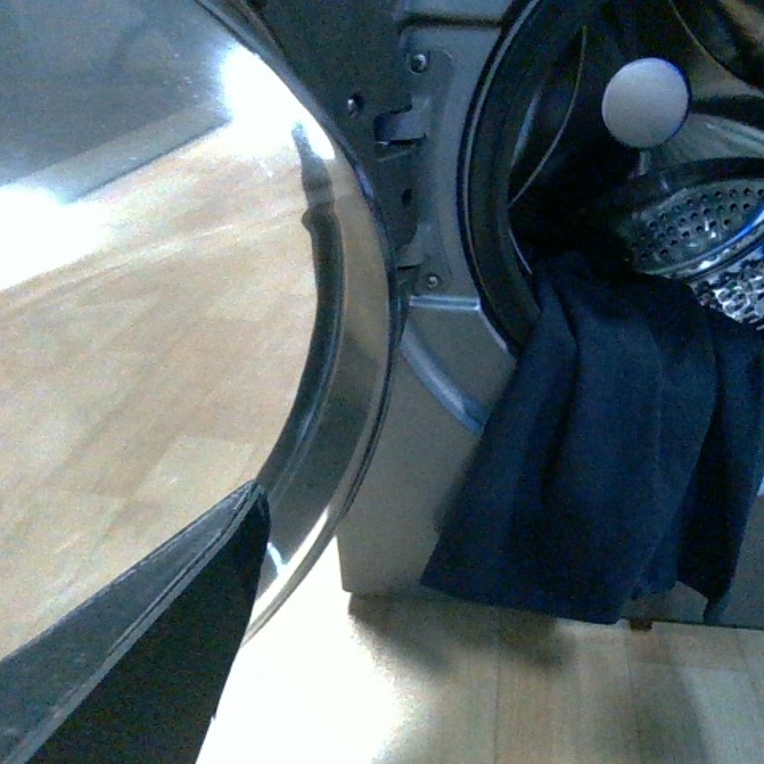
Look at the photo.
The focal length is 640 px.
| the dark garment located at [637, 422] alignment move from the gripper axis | Right: 12.0cm, then down: 18.7cm. |
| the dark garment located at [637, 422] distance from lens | 46.7cm. |
